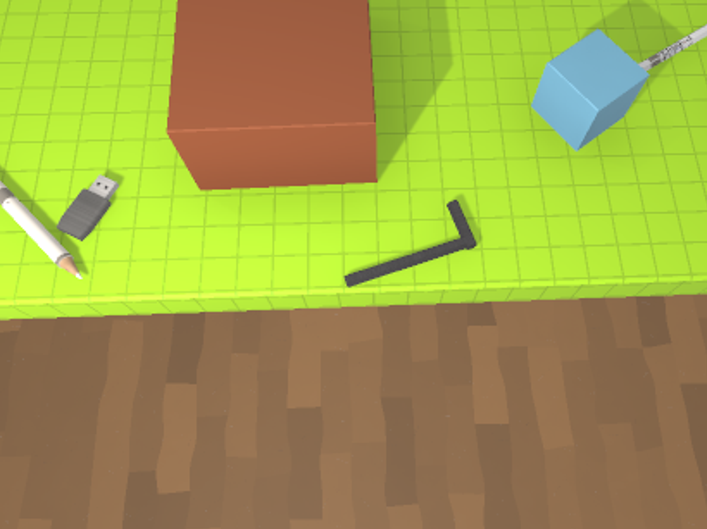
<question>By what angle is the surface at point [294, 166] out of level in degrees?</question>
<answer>90</answer>
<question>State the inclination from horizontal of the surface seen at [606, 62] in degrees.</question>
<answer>0</answer>
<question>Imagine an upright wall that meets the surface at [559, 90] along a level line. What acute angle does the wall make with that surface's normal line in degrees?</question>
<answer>89</answer>
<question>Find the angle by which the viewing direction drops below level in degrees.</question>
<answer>68</answer>
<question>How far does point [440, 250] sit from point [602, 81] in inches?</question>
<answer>5.3</answer>
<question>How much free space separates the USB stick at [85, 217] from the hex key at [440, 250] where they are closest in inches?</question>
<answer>5.7</answer>
